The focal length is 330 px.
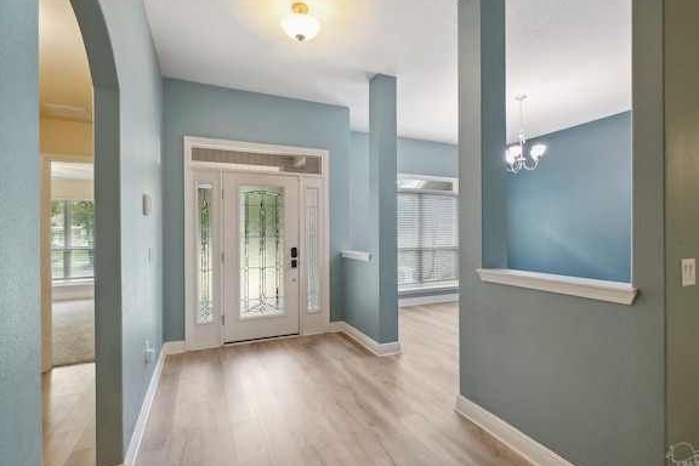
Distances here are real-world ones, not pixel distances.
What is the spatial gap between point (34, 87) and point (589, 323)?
7.47ft

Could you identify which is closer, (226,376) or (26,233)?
(26,233)

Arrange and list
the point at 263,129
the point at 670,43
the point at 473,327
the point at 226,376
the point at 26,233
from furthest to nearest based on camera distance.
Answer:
the point at 263,129 > the point at 226,376 > the point at 473,327 > the point at 670,43 > the point at 26,233

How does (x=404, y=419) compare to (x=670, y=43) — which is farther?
(x=404, y=419)

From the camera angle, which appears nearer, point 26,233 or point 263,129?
point 26,233

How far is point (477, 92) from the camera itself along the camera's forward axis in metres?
2.30

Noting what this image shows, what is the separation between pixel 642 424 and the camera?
4.81 ft

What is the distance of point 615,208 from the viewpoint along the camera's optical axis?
15.8 ft

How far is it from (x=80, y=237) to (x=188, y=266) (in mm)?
5212

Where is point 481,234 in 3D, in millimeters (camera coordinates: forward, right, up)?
(2258, 882, -9)

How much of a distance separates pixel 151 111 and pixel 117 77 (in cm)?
124

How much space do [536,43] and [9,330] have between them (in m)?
3.82

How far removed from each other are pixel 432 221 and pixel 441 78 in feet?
9.72

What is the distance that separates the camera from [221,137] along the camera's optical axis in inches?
149

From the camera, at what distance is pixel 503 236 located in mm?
2321

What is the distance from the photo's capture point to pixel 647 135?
4.72 ft

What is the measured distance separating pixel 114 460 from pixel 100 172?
1446mm

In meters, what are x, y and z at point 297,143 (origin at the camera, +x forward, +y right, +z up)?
(4.14, -0.65, 1.12)

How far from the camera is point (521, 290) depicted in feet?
6.54

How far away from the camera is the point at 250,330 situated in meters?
3.93

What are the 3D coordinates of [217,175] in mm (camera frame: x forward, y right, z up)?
(3778, -1503, 661)

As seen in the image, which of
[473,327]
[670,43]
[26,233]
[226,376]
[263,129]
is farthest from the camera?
[263,129]

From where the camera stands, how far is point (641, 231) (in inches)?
57.3
